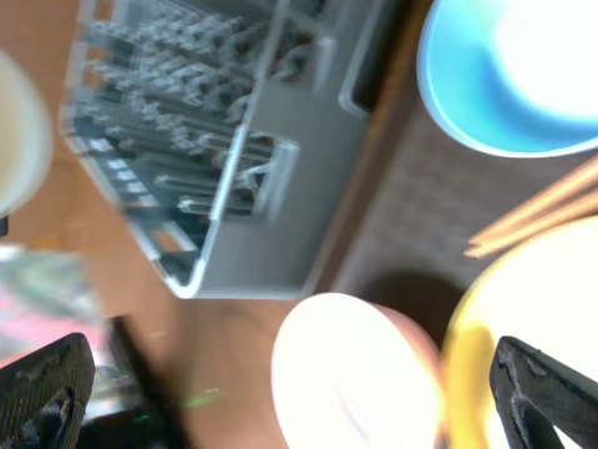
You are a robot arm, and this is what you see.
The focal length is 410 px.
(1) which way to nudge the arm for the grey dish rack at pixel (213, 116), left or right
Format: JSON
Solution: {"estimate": "left"}
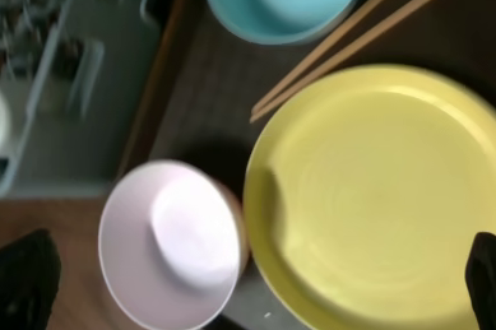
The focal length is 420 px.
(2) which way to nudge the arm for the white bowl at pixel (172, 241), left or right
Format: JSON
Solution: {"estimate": "left"}
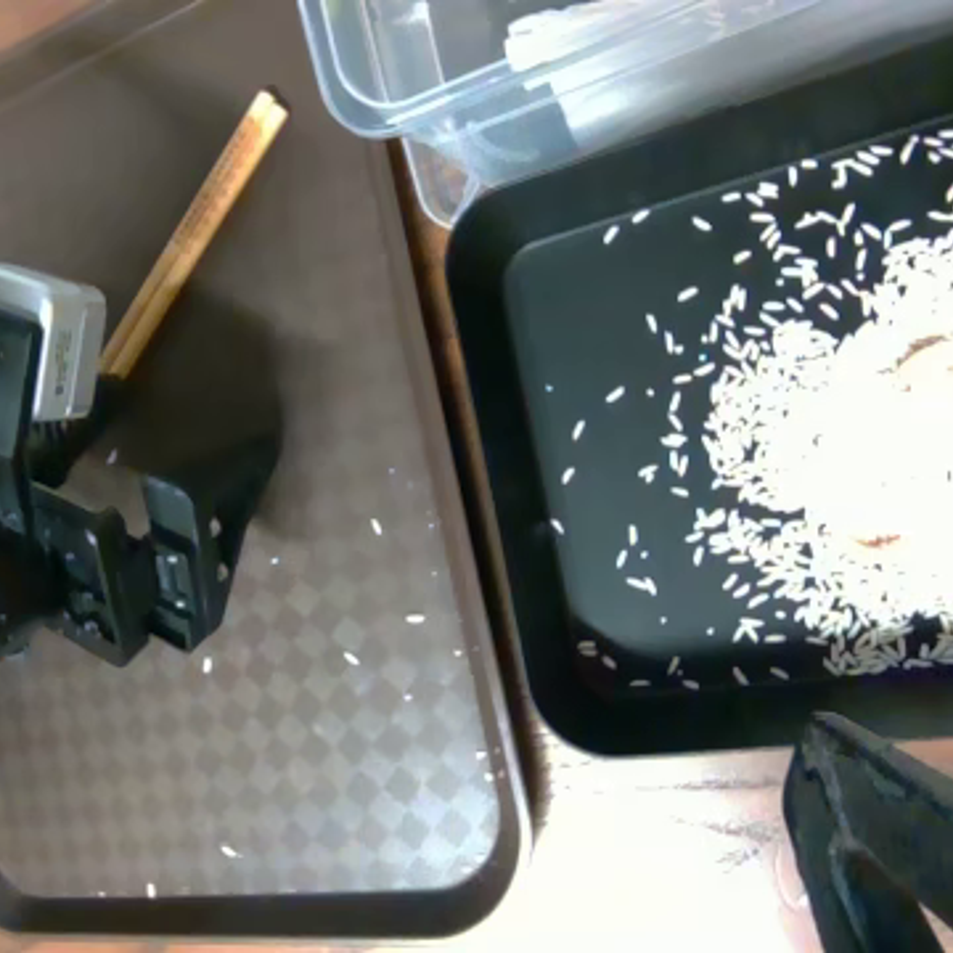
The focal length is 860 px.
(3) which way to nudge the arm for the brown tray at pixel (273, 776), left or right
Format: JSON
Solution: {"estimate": "left"}
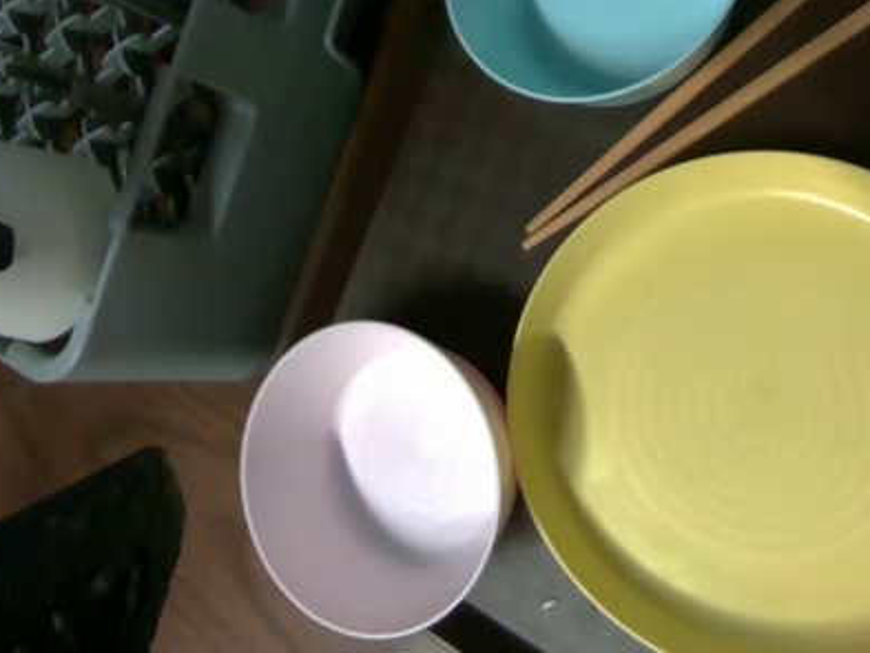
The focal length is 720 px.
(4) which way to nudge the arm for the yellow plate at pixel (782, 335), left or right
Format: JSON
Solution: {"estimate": "right"}
